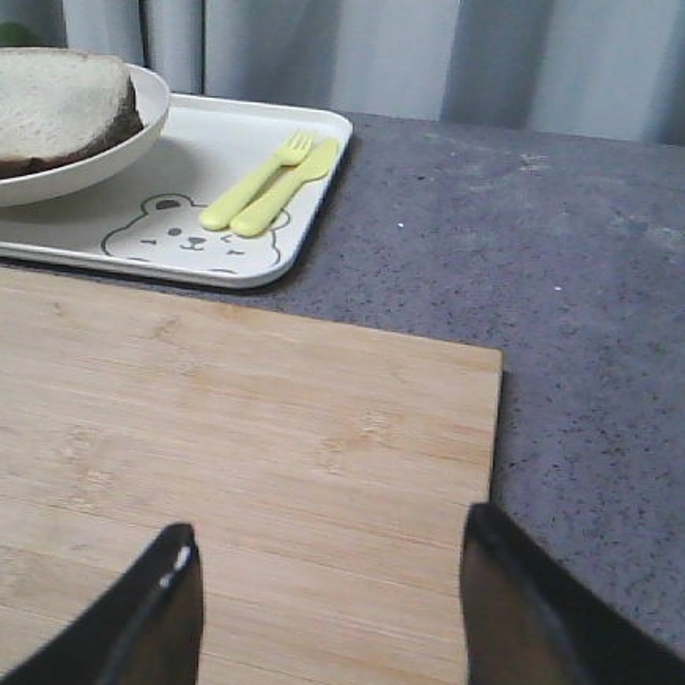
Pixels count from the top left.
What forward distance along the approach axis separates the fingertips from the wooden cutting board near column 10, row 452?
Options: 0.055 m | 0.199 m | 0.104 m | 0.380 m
0.199 m
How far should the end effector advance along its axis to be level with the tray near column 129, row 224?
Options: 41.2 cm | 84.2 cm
41.2 cm
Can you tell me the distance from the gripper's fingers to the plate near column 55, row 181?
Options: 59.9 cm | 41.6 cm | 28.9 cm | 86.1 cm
41.6 cm
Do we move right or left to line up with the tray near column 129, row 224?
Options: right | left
left
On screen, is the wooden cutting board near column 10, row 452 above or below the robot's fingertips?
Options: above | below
above
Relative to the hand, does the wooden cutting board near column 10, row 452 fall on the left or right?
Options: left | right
left
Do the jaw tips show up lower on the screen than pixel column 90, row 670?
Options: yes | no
no
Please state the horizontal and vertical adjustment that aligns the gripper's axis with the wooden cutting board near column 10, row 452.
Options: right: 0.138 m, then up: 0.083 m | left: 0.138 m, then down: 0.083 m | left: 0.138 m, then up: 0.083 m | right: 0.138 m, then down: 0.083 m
left: 0.138 m, then down: 0.083 m
